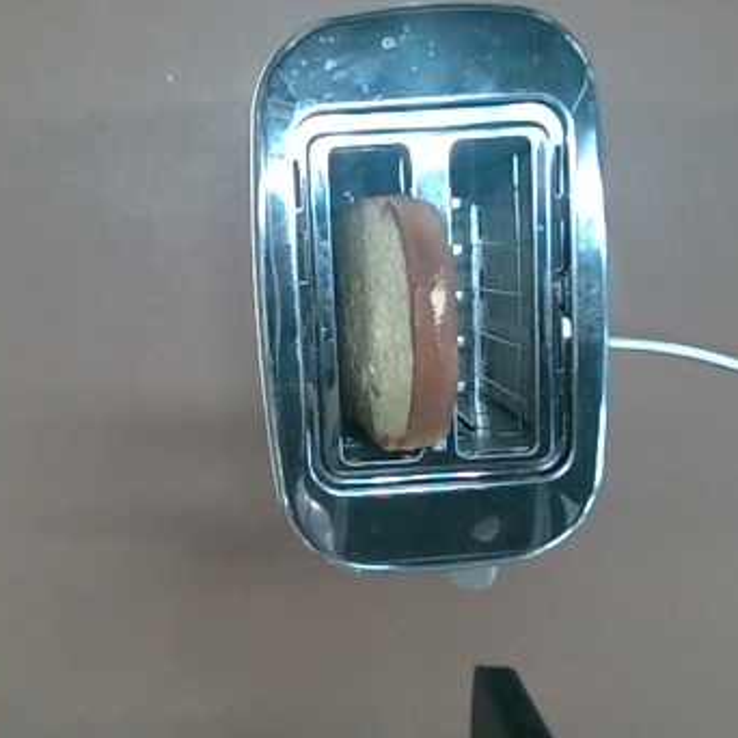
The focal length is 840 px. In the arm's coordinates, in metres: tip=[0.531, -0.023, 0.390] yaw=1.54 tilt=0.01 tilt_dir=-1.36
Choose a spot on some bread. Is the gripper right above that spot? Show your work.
Bread: at (393, 257)
Where the gripper would land: (272, 400)
Error right in the image ≈ 0.053 m
Error up in the image ≈ 0.088 m
Image right, in the arm's axes = (cos(yaw), sin(yaw)) = (cos(1.54), sin(1.54)) = (0.031, 1.000)
Image up, in the arm's axes = (-sin(yaw), cos(yaw)) = (-1.000, 0.031)
Move = error right × image right + error up × image up = 0.053 × (0.031, 1.000) + 0.088 × (-1.000, 0.031) = (-0.086, 0.056) m
Target = tip + move = (0.531, -0.023) + (-0.086, 0.056) = (0.445, 0.033) m
Length of the move = √((-0.086)² + 0.056²) = 0.103 m
Lined up (within 0.02 m)? 0.103 ≥ 0.02, so no
